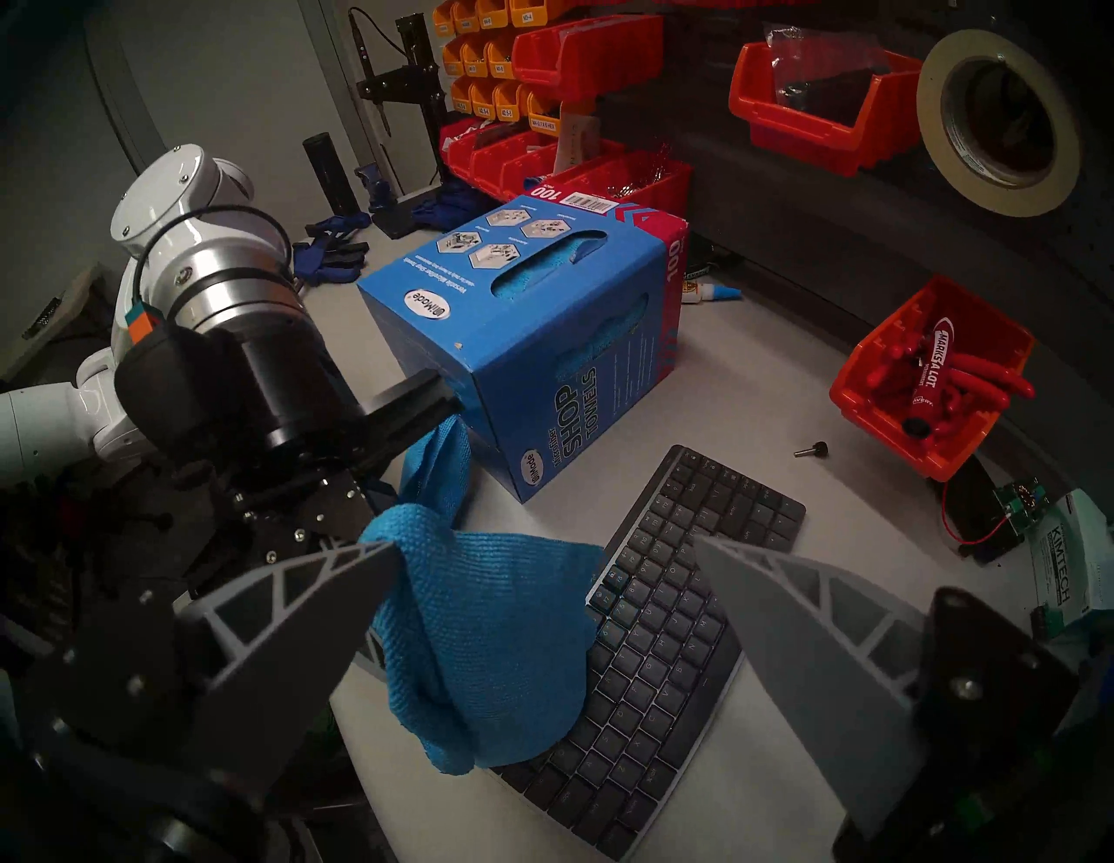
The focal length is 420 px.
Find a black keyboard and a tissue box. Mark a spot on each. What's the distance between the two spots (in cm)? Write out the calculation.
Black keyboard: at (667, 654), depth ≈ 28.9 cm
Tissue box: at (543, 307), depth ≈ 30.2 cm
Gap across the image ≈ 26.4 cm
Depth gap = 30.2 − 28.9 = 1.3 cm
Distance = √(gap across the image² + depth gap²) = √(26.4² + 1.3²) = 26.4 cm
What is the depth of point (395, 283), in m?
0.352
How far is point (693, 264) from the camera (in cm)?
59.6
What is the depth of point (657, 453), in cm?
42.3
